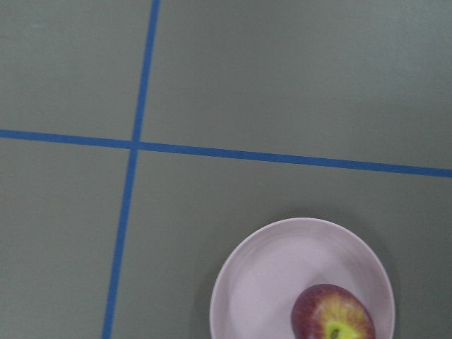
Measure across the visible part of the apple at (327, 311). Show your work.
Real span: about 7.3 cm
Edge pixels: (292, 311), (366, 311)
Span in pixels = 366 - 292 = 74 px
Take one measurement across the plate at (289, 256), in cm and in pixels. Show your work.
Real span: about 18.7 cm
Edge pixels: (217, 278), (388, 278)
Span in pixels = 388 - 217 = 171 px
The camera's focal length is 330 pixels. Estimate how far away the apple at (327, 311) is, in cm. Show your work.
Distance = focal length * real span / span in pixels = 330 * 7.3 / 74 = 32.6 cm
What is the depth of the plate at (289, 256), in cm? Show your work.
Distance = focal length * real span / span in pixels = 330 * 18.7 / 171 = 36.1 cm
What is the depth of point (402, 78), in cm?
42.3
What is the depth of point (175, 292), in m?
0.38
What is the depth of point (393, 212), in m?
0.40
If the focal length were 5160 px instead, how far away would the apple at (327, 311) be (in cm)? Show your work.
Distance = focal length * real span / span in pixels = 5160 * 7.3 / 74 = 509.0 cm
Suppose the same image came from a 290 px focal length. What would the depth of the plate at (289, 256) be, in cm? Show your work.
Distance = focal length * real span / span in pixels = 290 * 18.7 / 171 = 31.7 cm
